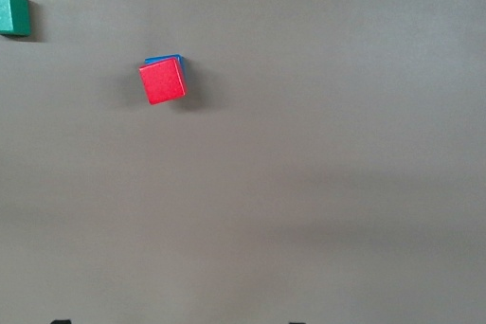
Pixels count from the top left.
[request] Suppose the fingers open to 1 inch. Is the red block at x=162, y=78 narrow enough to slip between them? Yes or no?
[reply] no
[request] Holding the camera still, in which sideways direction must the red block at x=162, y=78 be moved to be centred in the image?
[reply] right
